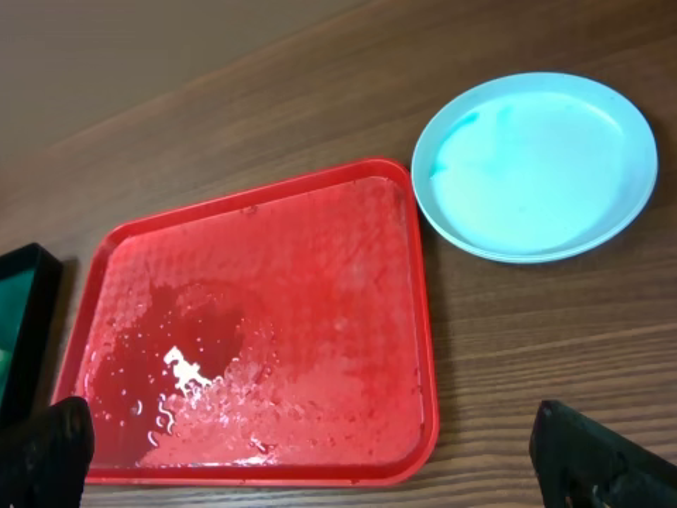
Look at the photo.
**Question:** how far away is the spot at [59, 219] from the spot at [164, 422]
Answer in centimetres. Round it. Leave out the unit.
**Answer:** 40

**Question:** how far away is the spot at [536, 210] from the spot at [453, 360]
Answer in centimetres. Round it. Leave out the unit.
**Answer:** 14

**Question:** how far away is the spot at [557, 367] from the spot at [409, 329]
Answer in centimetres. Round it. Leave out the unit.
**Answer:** 11

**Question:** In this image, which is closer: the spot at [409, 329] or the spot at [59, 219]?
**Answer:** spot at [409, 329]

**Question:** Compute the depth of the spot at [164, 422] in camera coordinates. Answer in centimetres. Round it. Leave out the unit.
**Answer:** 43

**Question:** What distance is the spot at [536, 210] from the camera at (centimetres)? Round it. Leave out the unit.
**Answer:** 39

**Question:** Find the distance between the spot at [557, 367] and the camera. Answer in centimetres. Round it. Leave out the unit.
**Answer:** 34

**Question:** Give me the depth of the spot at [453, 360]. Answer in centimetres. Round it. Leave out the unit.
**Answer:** 36

